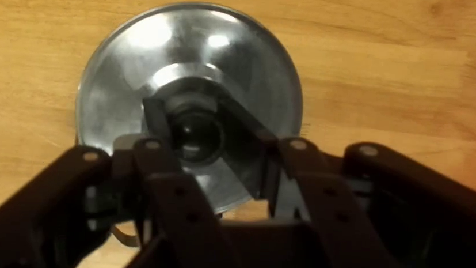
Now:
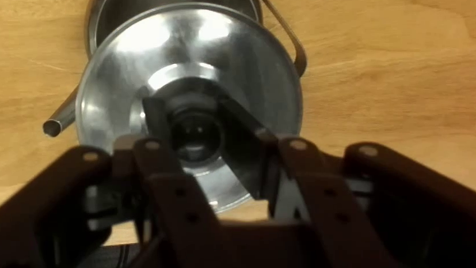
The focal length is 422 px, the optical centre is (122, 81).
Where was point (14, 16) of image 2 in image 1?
[31, 99]
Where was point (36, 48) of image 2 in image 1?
[42, 126]
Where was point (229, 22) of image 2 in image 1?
moved
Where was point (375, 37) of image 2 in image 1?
hidden
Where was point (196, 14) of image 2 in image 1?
moved
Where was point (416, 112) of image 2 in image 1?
hidden
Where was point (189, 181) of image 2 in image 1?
on the gripper
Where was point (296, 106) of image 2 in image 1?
on the gripper
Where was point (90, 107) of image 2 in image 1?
moved
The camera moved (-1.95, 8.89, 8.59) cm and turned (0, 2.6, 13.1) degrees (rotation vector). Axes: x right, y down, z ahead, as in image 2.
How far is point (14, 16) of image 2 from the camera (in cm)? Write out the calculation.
Same point in image 1: (31, 99)
Lens distortion: small
With the camera's turn undone = (31, 99) rotated by (0, -2.6, -13.1) degrees = (17, 122)
Parallax in y = 122 - 16 = 106 px
Pixels from centre = 122 - 81 = 41 px
Depth = (focal length * move down - pixels from centre * move ahead) / parallax = (422 * 8.89 - 41 * 8.59) / 106 = (3751.58 - 352.19) / 106 = 3399.39 / 106 = 32.1 cm
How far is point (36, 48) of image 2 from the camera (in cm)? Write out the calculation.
Same point in image 1: (42, 126)
Lens distortion: small
With the camera's turn undone = (42, 126) rotated by (0, -2.6, -13.1) degrees = (35, 146)
Parallax in y = 146 - 48 = 98 px
Pixels from centre = 146 - 81 = 65 px
Depth = (focal length * move down - pixels from centre * move ahead) / parallax = (422 * 8.89 - 65 * 8.59) / 98 = (3751.58 - 558.35) / 98 = 3193.23 / 98 = 32.6 cm
